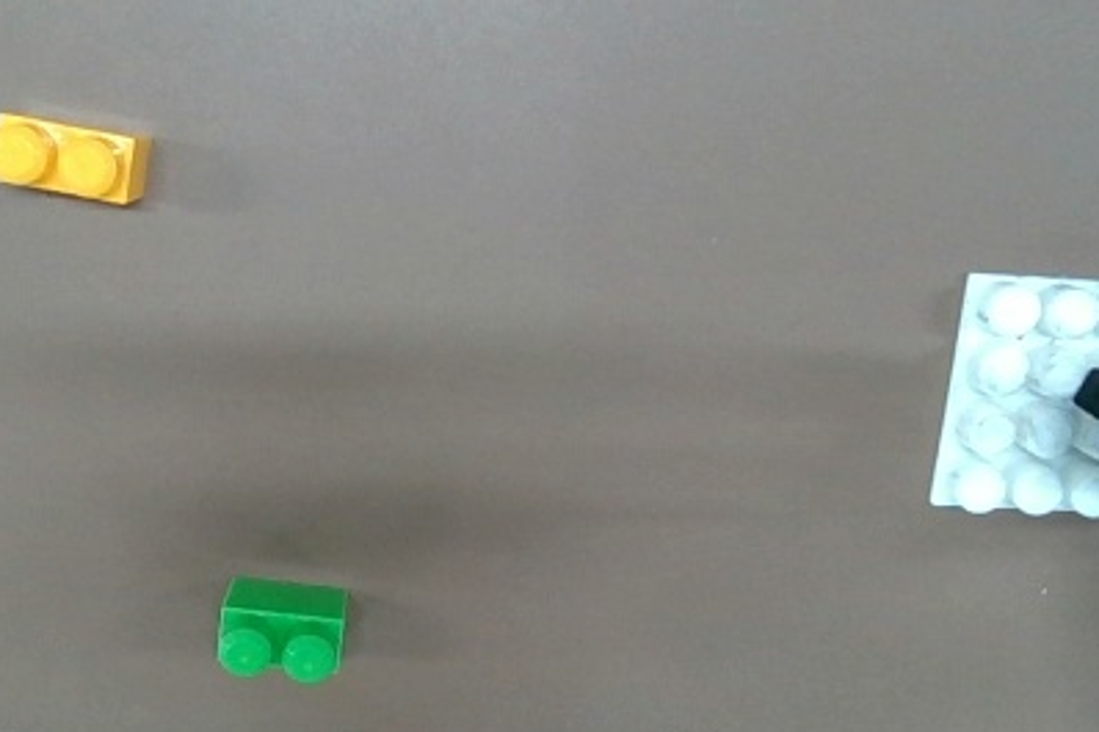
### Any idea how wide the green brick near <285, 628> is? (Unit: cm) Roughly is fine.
Approx. 5 cm.

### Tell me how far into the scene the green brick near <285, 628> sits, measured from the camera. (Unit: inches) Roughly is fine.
Approx. 22 in.

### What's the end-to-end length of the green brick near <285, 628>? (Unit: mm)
Approx. 65 mm.

